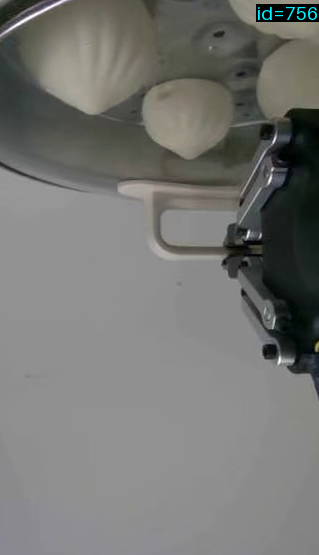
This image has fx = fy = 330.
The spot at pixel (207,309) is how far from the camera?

0.529 m

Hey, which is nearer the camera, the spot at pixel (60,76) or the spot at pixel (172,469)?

the spot at pixel (60,76)

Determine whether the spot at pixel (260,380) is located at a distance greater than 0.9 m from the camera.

nope

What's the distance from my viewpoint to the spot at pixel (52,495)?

0.496 m

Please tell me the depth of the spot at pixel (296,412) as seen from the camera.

0.567 m

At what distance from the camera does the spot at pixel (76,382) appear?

0.485 m

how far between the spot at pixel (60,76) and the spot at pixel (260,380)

0.508 m

